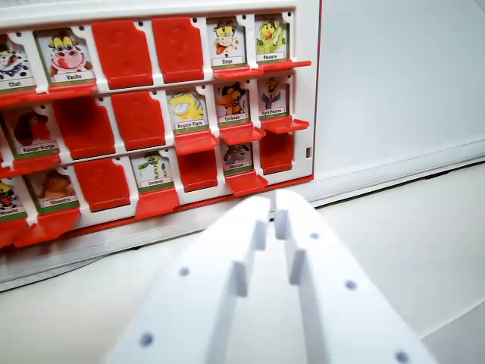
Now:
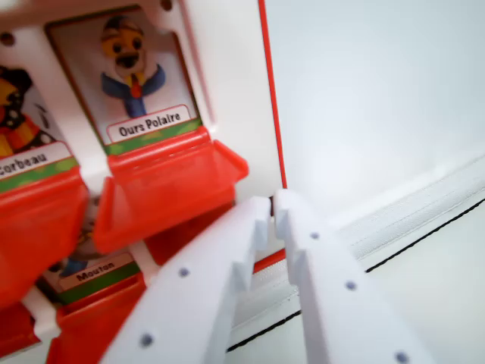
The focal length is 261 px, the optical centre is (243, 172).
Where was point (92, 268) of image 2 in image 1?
[235, 164]
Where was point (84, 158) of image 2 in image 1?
[253, 119]
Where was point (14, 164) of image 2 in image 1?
[230, 118]
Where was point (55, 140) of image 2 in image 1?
[244, 112]
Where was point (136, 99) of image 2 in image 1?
[269, 103]
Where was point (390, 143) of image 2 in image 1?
[364, 141]
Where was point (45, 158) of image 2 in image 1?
[238, 117]
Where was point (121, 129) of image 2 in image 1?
[262, 112]
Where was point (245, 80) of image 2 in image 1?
[307, 101]
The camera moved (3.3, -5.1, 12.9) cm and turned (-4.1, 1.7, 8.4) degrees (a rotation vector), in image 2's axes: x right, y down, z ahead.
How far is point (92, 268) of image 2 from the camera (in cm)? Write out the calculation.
Match in image 1: (235, 164)
Lens distortion: small
With the camera's turn undone = (235, 164) rotated by (4.1, -1.7, -8.4) degrees = (225, 147)
Parallax in x = 225 - 92 = 133 px
Pixels from centre = 225 - 243 = -18 px
Depth = (focal length * move right - pixels from centre * move ahead) / parallax = (261 * 3.3 - (-18) * 12.9) / 133 = (861.3 - (-232.2)) / 133 = 1093.5 / 133 = 8.2 cm
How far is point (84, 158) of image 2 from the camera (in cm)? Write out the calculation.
Match in image 1: (253, 119)
Lens distortion: small
With the camera's turn undone = (253, 119) rotated by (4.1, -1.7, -8.4) degrees = (236, 99)
Parallax in x = 236 - 84 = 152 px
Pixels from centre = 236 - 243 = -7 px
Depth = (focal length * move right - pixels from centre * move ahead) / parallax = (261 * 3.3 - (-7) * 12.9) / 152 = (861.3 - (-90.3)) / 152 = 951.6 / 152 = 6.3 cm
